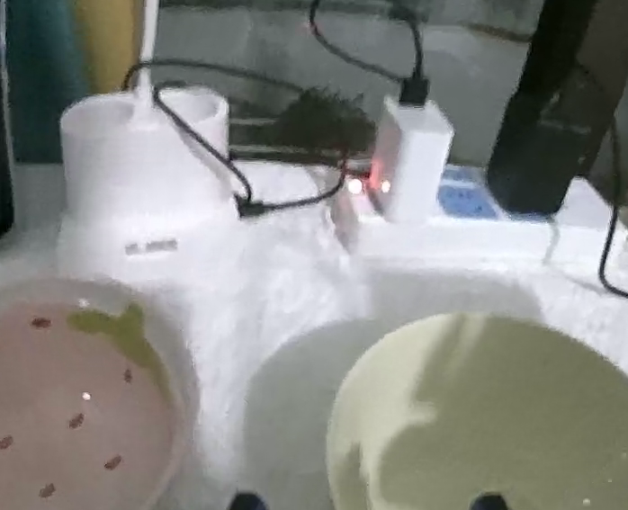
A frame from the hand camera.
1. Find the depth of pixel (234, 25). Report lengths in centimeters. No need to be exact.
44 centimeters
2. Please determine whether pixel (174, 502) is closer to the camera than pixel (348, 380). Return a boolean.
false
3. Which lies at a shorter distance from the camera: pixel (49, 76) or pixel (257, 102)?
pixel (49, 76)
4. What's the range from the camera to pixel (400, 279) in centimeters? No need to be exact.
30 centimeters
